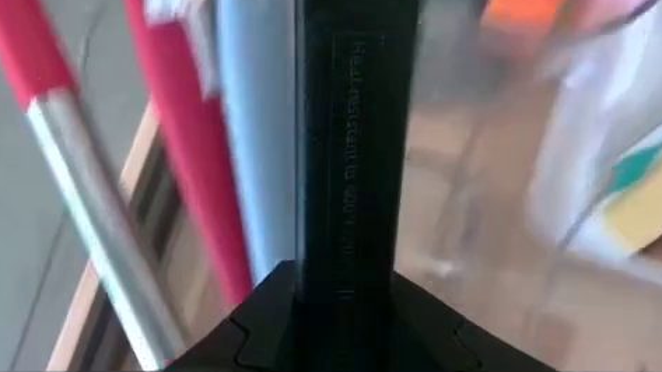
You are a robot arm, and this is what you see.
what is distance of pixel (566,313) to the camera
223 mm

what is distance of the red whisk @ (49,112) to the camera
145 mm

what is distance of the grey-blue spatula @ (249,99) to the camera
116 mm

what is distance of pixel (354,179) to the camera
70 mm

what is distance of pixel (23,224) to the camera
1140 mm

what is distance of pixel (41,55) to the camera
146 mm

